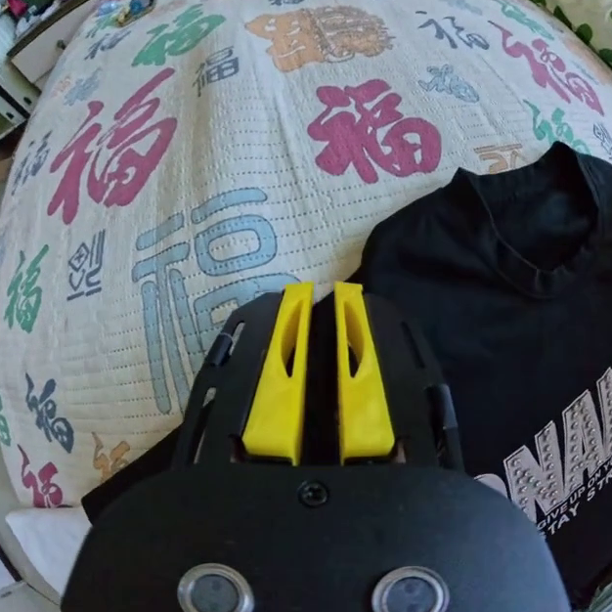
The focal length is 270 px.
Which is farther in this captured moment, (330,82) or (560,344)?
(330,82)

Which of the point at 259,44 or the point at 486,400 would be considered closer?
the point at 486,400

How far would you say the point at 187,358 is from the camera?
0.832 feet

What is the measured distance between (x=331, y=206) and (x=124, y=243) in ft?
0.803

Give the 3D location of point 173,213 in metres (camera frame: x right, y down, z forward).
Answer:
(-0.147, -0.098, 0.272)

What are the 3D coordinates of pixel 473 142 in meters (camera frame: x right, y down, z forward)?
(0.213, -0.205, 0.268)

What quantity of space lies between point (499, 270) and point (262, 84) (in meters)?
0.362

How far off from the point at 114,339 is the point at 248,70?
37.7 cm

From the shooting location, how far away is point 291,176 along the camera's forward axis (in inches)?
10.69

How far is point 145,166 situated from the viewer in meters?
0.294

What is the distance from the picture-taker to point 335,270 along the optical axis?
25.9 cm

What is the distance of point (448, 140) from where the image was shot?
0.271 metres

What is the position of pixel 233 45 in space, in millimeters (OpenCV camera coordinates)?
(-121, -389, 290)

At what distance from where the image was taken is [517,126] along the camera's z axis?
26.5 cm

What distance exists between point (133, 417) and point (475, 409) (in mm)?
351

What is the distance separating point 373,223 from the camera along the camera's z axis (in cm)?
26.3

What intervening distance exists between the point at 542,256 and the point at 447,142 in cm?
17.8

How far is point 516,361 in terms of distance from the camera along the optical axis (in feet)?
0.746

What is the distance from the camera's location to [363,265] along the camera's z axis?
0.815 feet

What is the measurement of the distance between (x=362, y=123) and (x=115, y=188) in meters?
0.332
